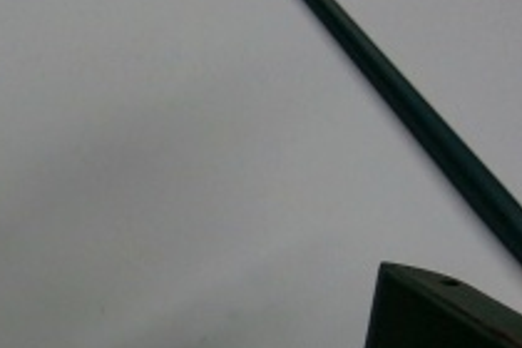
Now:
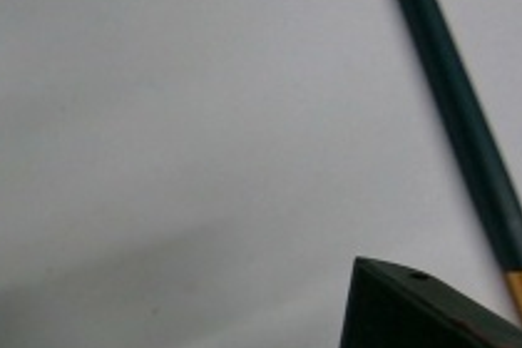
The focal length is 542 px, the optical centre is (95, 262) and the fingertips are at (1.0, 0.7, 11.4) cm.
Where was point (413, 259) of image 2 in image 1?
[433, 263]
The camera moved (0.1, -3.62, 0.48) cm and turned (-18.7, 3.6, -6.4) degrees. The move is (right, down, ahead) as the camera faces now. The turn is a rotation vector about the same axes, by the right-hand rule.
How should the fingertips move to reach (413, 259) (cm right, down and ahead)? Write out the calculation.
Match in image 1: (433, 263)
Lens distortion: small
Corrected for the turn = (433, 263) rotated by (18.7, -3.6, 6.4) degrees = (408, 121)
Parallax in y = 121 - 259 = -138 px
Pixels from centre = 121 - 262 = -141 px
Depth = (focal length * move down - pixels from centre * move ahead) / parallax = (542 * (-3.62) - (-141) * 0.48) / (-138) = (-1962.04 - (-67.68)) / (-138) = -1894.36 / (-138) = 13.7 cm
Right of the camera = (x - centre x) * depth / focal length = (413 - 95) * 13.7 / 542 = 8.0 cm
Down from the camera = (y - centre y) * depth / focal length = (259 - 262) * 13.7 / 542 = -0.1 cm
Offset = (right, down, depth) - fingertips = (8.0, -0.1, 13.7) - (1.0, 0.7, 11.4) = (7.0, -0.8, 2.3) cm
Would the fingertips close on that exact spot? no
